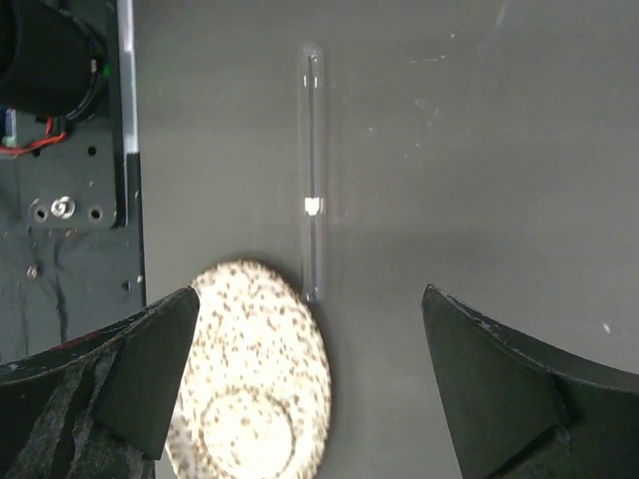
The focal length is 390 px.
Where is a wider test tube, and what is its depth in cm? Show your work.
Position in the image: (312, 59)
Edges: (311, 44), (316, 300)
Size in the image = √((316 - 311)² + (300 - 44)²) = 256 px
Physical size ≈ 15.3 cm
Distance from the camera = focal length · physical size / size in the image = 390 · 15.3 / 256 = 23.3 cm
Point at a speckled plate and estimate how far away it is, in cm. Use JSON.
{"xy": [252, 414], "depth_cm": 25.3}
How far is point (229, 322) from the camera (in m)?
0.248
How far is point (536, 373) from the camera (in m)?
0.072
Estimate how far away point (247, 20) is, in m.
0.232
